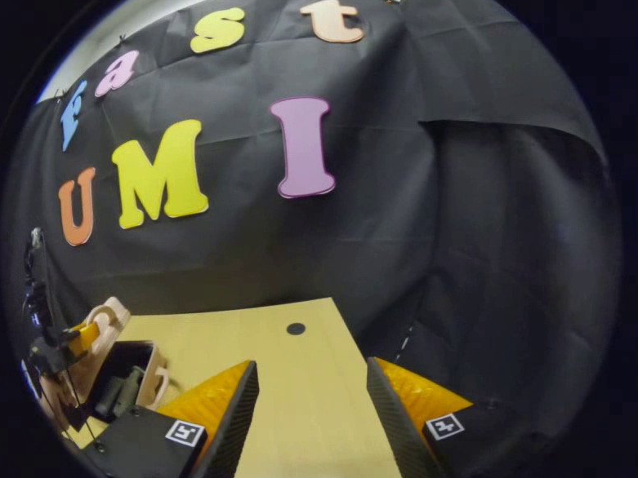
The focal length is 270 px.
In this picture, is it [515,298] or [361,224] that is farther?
[361,224]

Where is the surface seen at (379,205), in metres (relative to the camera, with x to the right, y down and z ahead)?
(0.184, -0.119, 0.805)

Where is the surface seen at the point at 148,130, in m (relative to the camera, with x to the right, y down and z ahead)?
(-0.478, -0.381, 0.606)

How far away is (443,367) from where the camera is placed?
810 millimetres

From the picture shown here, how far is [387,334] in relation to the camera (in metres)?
0.985

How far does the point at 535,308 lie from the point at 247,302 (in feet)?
2.807

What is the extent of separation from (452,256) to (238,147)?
0.731 meters

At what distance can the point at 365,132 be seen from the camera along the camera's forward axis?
2.373 feet

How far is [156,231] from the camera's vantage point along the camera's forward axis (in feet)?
2.294

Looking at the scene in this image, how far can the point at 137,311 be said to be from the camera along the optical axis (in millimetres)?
746

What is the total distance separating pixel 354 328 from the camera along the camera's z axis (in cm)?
93.6

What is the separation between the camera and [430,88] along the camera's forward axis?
653 mm

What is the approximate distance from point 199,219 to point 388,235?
57.4 centimetres

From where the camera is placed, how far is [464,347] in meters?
0.733

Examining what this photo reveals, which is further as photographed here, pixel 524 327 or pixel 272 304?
pixel 272 304

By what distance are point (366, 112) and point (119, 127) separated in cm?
73.5

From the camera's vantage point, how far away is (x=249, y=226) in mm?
744

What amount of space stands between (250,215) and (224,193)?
0.104 metres

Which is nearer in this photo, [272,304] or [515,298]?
[515,298]

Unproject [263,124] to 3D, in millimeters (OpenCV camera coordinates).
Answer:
(-144, -362, 666)

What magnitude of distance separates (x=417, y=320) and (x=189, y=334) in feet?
2.720
